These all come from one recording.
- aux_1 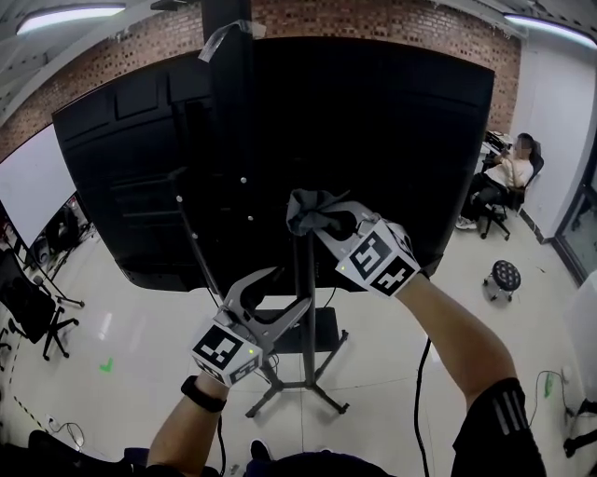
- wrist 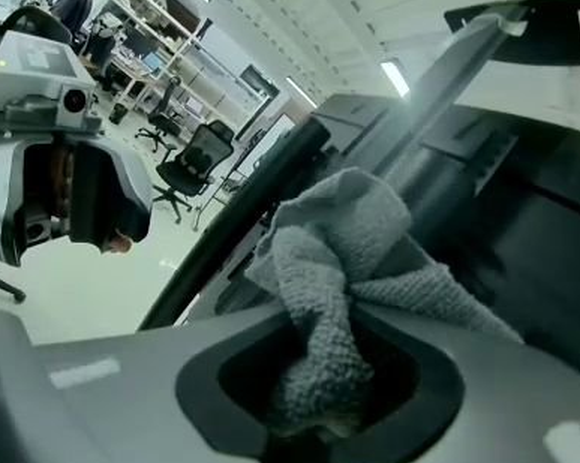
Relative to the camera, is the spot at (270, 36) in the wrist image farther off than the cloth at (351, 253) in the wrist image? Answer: Yes
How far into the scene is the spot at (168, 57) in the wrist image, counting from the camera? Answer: 3.41 m
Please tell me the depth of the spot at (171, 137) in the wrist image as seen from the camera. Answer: 3.69 m
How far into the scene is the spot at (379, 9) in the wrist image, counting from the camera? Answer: 1.28 m
